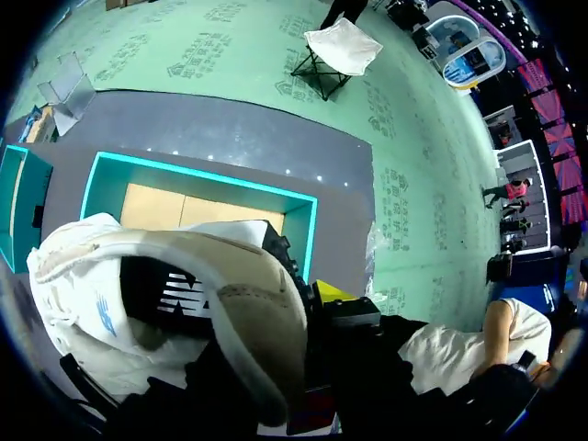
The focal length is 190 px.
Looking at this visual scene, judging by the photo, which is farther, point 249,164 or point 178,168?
point 249,164

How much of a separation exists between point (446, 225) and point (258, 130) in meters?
2.473

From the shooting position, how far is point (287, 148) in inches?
52.29

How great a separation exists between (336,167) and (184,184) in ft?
4.293

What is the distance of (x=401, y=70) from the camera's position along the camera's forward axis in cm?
233.0

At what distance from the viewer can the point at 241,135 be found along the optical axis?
1.225 m

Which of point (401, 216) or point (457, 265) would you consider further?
point (457, 265)

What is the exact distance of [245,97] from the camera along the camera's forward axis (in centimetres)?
126.7

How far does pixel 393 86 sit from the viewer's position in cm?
206.0

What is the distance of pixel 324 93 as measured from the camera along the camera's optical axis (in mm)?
1538

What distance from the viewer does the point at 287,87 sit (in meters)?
1.415

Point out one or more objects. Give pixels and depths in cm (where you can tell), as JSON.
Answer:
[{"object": "open shoebox", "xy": [197, 179], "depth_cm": 24.7}, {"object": "shoe", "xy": [185, 286]}]

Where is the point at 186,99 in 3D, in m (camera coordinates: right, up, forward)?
(-0.828, 0.832, 1.103)

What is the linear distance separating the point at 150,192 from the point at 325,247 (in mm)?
408

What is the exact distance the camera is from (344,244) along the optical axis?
471mm

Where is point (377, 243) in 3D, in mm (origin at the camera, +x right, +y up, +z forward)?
(647, -266, 1498)

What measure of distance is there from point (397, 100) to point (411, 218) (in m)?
1.554
